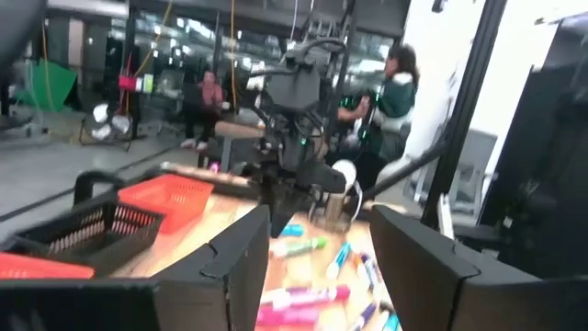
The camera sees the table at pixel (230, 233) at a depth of 8 cm.
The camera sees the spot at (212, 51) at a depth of 416 cm.
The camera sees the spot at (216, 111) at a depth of 413 cm.
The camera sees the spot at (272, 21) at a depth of 402 cm.
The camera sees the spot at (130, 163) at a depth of 349 cm.
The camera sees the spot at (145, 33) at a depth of 422 cm.
